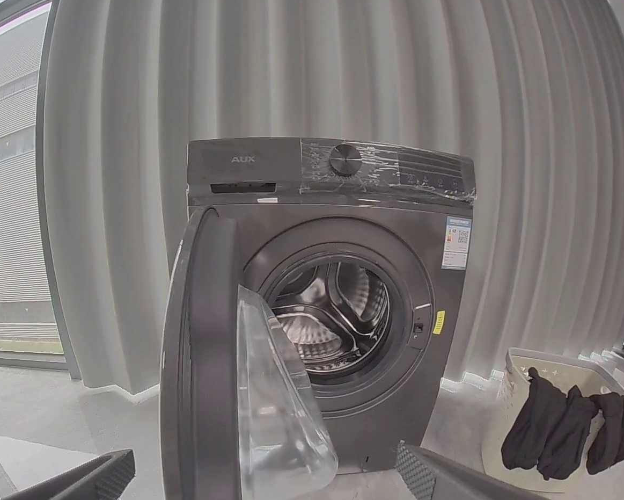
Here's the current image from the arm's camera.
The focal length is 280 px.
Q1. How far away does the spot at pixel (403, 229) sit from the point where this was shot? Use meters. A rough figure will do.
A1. 0.56 meters.

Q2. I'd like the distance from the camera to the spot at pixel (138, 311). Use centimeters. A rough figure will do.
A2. 85 centimeters.

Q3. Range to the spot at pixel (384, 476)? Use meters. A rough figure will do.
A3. 0.63 meters.

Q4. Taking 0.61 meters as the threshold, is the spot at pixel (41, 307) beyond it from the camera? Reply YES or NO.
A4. YES.

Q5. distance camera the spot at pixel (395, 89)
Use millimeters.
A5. 940 millimeters.

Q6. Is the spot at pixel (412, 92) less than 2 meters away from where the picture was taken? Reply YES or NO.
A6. YES.

